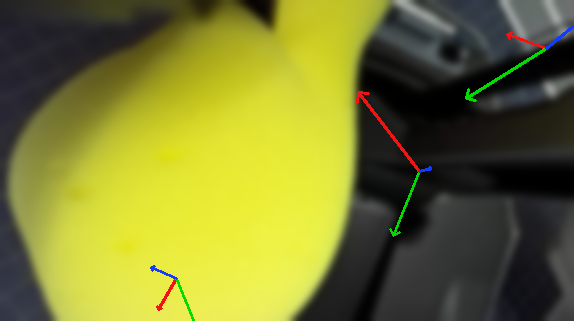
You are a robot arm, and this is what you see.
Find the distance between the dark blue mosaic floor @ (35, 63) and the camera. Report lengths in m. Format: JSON {"answer_m": 0.604}
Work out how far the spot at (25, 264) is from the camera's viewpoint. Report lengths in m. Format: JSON {"answer_m": 0.581}
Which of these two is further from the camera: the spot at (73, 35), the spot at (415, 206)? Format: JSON {"answer": "spot at (73, 35)"}
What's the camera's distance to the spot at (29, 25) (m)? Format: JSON {"answer_m": 0.610}
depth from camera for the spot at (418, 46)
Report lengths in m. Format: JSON {"answer_m": 0.452}
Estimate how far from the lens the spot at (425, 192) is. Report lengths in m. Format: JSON {"answer_m": 0.378}
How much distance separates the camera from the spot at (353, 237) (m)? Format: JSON {"answer_m": 0.492}
